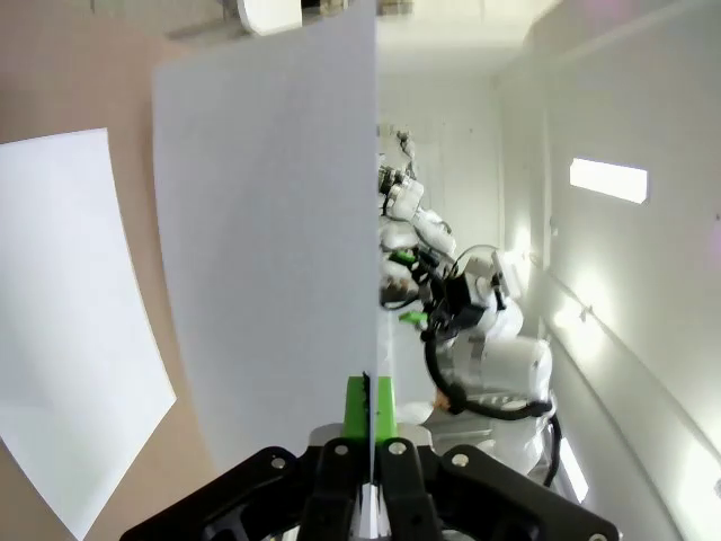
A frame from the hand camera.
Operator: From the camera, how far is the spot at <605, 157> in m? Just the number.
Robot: 2.50
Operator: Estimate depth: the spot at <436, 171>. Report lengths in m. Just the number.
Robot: 4.98
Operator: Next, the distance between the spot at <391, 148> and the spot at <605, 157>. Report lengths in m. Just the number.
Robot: 2.52
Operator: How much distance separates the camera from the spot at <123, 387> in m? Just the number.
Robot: 0.32
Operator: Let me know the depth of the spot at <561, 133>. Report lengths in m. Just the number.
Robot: 3.16
